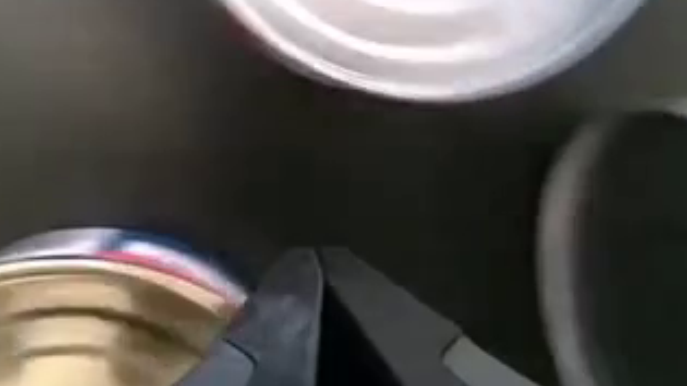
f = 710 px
(1) Point 77,129 to point 415,25, how far? Measure in inches. Answer in JSON.
Solution: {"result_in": 2.8}
(2) What's the depth of point 395,201 in this frame? Measure in inches. Answer in JSON.
Solution: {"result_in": 6.0}
(3) What distance separates point 395,201 from point 182,197? Measure in inches. Answer in JSON.
Solution: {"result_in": 1.8}
(4) Find the depth of point 9,136. Measure in inches. Answer in JSON.
Solution: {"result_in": 5.3}
(5) please estimate depth for point 415,25
Measure in inches. Answer in JSON.
Solution: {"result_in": 4.7}
(6) What's the distance to point 107,114 from the camera position? Measure in inches. Answer in JSON.
Solution: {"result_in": 5.5}
